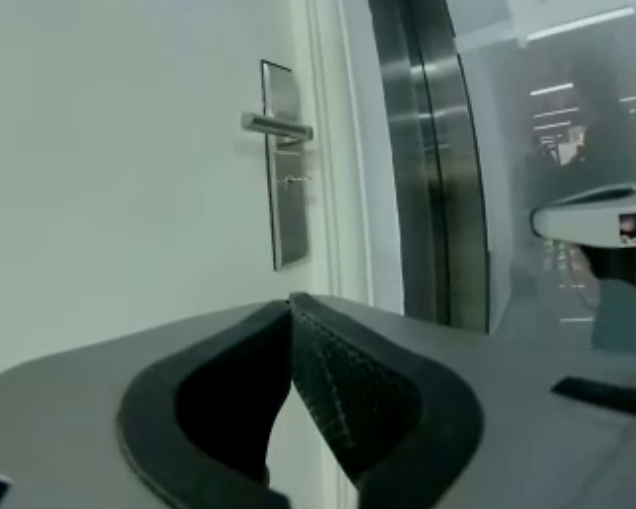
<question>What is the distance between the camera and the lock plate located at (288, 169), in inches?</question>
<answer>18.0 inches</answer>
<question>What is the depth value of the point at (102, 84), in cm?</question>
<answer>23.1 centimetres</answer>
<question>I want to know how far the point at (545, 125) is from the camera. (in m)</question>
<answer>0.594 metres</answer>
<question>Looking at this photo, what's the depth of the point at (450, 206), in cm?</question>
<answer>77.3 centimetres</answer>
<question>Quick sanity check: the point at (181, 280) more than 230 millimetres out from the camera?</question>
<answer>yes</answer>
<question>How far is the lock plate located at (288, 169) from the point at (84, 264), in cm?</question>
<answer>31.3 centimetres</answer>
